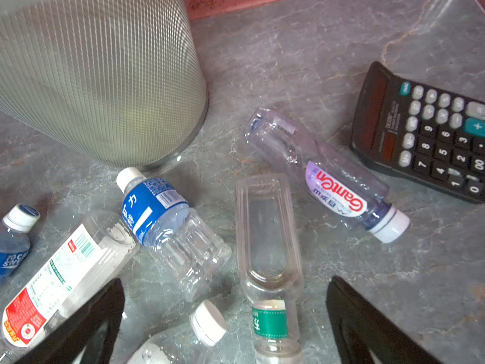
Q1. Is the blue-labelled bottle seen at (x=168, y=227)'s pixel x-coordinate less than half the image width?
A1. yes

Q2. If you edit the photo so the black calculator and the blue-labelled bottle seen at (x=168, y=227) trade places, would the black calculator then be on the right or left of the blue-labelled bottle seen at (x=168, y=227)?
A2. left

Q3. If the camera were rotated 180 degrees about its viewing axis, would the black calculator appear to the left of the gripper?
A3. yes

